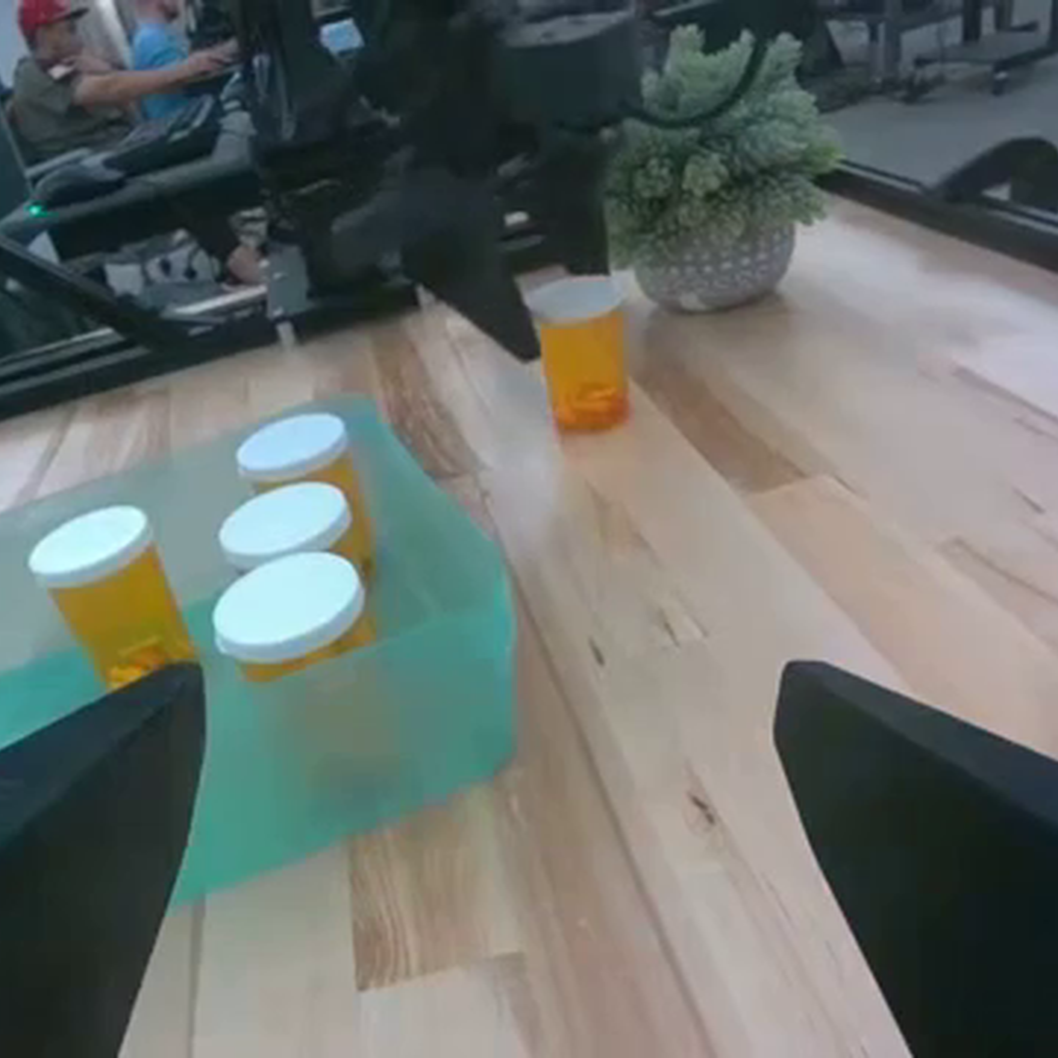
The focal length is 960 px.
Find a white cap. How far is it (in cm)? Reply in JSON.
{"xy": [292, 603], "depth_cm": 27.1}
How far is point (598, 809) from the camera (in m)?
0.273
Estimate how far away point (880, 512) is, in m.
0.359
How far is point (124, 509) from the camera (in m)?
0.357
